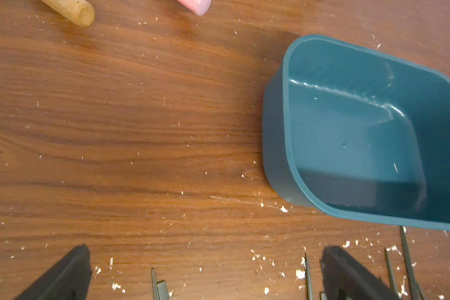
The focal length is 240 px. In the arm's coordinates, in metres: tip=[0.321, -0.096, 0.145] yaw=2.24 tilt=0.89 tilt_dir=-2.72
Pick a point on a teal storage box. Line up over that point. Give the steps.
Teal storage box: pixel (373, 145)
Where the gripper would land: (161, 233)
Gap right in the image ≈ 0.256 m
Gap up in the image ≈ 0.090 m
Image right, in the arm's axes = (cos(yaw), sin(yaw)) = (cos(2.24), sin(2.24)) = (-0.620, 0.784)
Image up, in the arm's axes = (-sin(yaw), cos(yaw)) = (-0.784, -0.620)
Move = gap right × image right + gap up × image up = 0.256 × (-0.620, 0.784) + 0.090 × (-0.784, -0.620) = (-0.229, 0.145) m
Goal = tip + move = (0.321, -0.096) + (-0.229, 0.145) = (0.092, 0.049) m
Distance to move = √((-0.229)² + 0.145²) = 0.271 m
Lined up before the move (within 0.02 m)? 0.271 ≥ 0.02, so no
